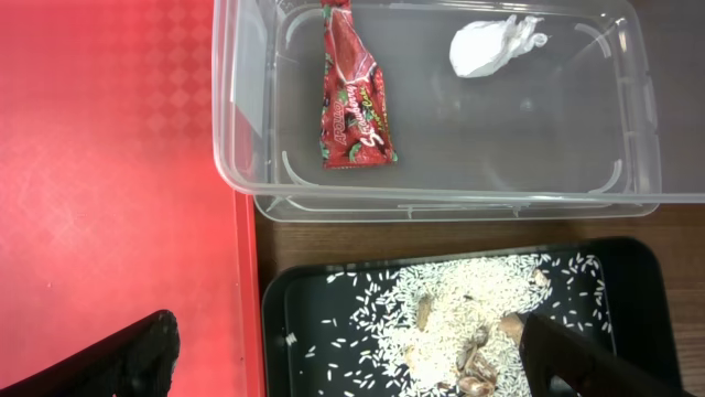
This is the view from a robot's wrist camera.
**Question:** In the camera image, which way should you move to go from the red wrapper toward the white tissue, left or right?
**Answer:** Right

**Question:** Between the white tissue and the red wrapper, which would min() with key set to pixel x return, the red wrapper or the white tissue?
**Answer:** The red wrapper

